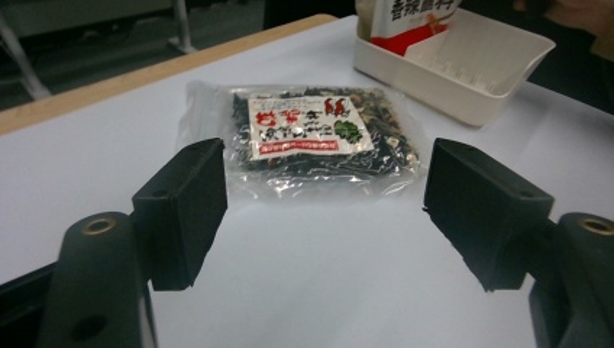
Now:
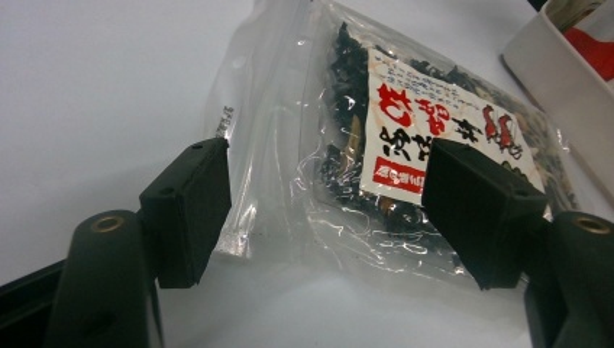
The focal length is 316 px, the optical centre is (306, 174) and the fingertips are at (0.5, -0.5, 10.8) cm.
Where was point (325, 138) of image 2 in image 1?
[234, 147]
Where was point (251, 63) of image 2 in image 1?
[189, 130]
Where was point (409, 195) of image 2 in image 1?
[280, 153]
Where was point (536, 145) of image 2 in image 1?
[363, 106]
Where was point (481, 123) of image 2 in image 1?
[322, 108]
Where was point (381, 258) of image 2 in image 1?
[275, 185]
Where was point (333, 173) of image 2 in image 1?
[240, 159]
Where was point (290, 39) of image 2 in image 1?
[205, 112]
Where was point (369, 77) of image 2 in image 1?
[250, 112]
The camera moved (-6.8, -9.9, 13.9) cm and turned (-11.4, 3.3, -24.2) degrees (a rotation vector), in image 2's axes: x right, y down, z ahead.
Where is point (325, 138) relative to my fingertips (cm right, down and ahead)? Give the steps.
In image 1: (234, 147)
Lens distortion: small
Corrected for the turn = (234, 147) rotated by (11.4, -3.3, 24.2) degrees = (243, 49)
Shift in y = 49 - 138 = -89 px
Pixels from centre = 49 - 174 = -125 px
Depth = (focal length × move down - pixels from centre × move ahead) / shift = (316 × (-9.9) - (-125) × 13.9) / (-89) = (-3128.4 - (-1737.5)) / (-89) = -1390.9 / (-89) = 15.6 cm
Right of the camera = (x - centre x) × depth / focal length = (325 - 306) × 15.6 / 316 = 0.9 cm
Down from the camera = (y - centre y) × depth / focal length = (138 - 174) × 15.6 / 316 = -1.8 cm
Offset = (right, down, depth) - fingertips = (0.9, -1.8, 15.6) - (0.5, -0.5, 10.8) = (0.4, -1.3, 4.8) cm
If I closed now, would that point be between the fingertips? no
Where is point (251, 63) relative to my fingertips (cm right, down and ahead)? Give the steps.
In image 1: (189, 130)
Lens distortion: small
Corrected for the turn = (189, 130) rotated by (11.4, -3.3, 24.2) degrees = (205, 10)
Shift in y = 10 - 63 = -53 px
Pixels from centre = 10 - 174 = -164 px
Depth = (focal length × move down - pixels from centre × move ahead) / shift = (316 × (-9.9) - (-164) × 13.9) / (-53) = (-3128.4 - (-2279.6)) / (-53) = -848.8 / (-53) = 16.0 cm
Right of the camera = (x - centre x) × depth / focal length = (251 - 306) × 16.0 / 316 = -2.8 cm
Down from the camera = (y - centre y) × depth / focal length = (63 - 174) × 16.0 / 316 = -5.6 cm
Offset = (right, down, depth) - fingertips = (-2.8, -5.6, 16.0) - (0.5, -0.5, 10.8) = (-3.3, -5.1, 5.2) cm
If I closed now, would that point be between the fingertips? no
